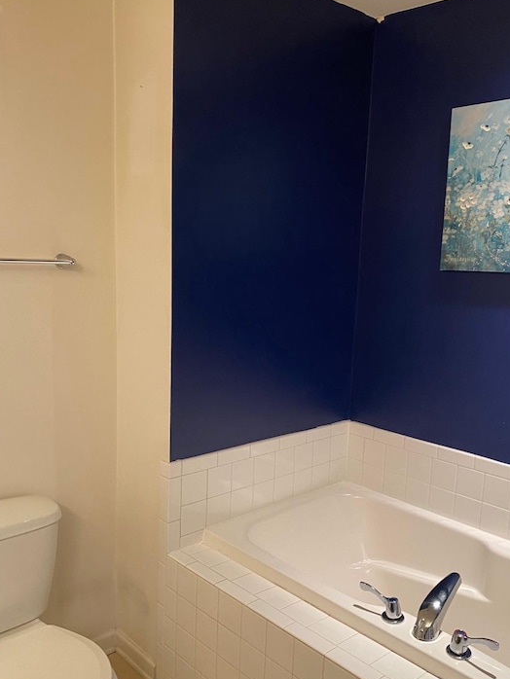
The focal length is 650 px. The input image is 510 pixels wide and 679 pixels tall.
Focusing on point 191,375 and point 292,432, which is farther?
point 292,432

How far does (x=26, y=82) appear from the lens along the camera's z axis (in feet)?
6.66

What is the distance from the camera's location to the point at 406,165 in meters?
2.51

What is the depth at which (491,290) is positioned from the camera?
2254 mm

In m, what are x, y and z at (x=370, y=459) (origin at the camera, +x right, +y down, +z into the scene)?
(0.49, 0.51, 2.70)

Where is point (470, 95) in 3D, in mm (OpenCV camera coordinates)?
(760, -857, 2298)

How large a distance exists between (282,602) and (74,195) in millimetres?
1455

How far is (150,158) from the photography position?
210 cm

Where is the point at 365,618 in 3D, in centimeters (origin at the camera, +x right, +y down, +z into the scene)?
(30, 76, 172)

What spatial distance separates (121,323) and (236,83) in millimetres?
897

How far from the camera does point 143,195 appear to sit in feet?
7.04

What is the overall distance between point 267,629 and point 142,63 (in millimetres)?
1757

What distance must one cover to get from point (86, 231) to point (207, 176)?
0.46 metres

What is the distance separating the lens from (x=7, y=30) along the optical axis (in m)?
1.97

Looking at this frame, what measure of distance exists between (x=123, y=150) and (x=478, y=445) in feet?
5.33

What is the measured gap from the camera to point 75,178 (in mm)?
2173

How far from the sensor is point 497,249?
2.21 m

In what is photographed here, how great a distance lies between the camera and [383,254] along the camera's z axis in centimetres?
261

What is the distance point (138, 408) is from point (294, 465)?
2.26 ft
